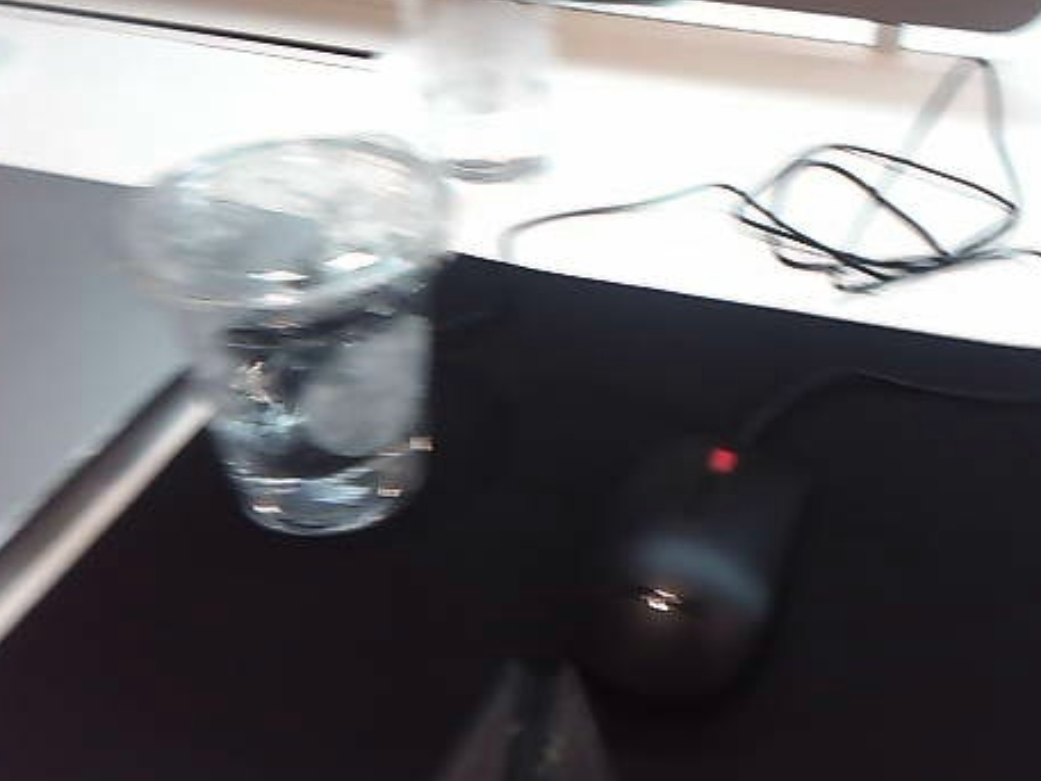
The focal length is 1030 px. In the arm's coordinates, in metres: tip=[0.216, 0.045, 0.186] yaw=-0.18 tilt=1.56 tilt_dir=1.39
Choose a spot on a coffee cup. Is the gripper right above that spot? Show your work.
Coffee cup: at (308, 335)
Where the gripper would land: below the image
Error right in the image ≈ -0.083 m
Error up in the image ≈ 0.174 m
Image right, in the arm's axes = (cos(yaw), sin(yaw)) = (cos(-0.18), sin(-0.18)) = (0.984, -0.179)
Image up, in the arm's axes = (-sin(yaw), cos(yaw)) = (0.179, 0.984)
Move = error right * image right + error up * image up = -0.083 * (0.984, -0.179) + 0.174 * (0.179, 0.984) = (-0.051, 0.186) m
New position = tip + move = (0.216, 0.045) + (-0.051, 0.186) = (0.165, 0.231) m
Distance to move = sqrt((-0.051)^2 + 0.186^2) = 0.193 m
Lined up (within 0.02 m)? 0.193 >= 0.02, so no
